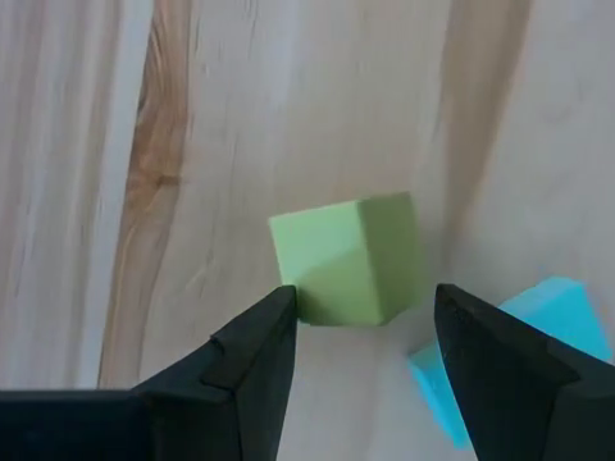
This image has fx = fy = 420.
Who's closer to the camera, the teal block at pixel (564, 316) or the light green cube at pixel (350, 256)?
The light green cube
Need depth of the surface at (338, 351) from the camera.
13.7cm
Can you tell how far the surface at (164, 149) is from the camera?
13.1cm
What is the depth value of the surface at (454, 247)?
14.0cm
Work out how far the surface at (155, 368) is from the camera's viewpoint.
13.2cm
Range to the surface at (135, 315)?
13.1cm
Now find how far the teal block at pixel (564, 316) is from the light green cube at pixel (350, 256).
8.0cm
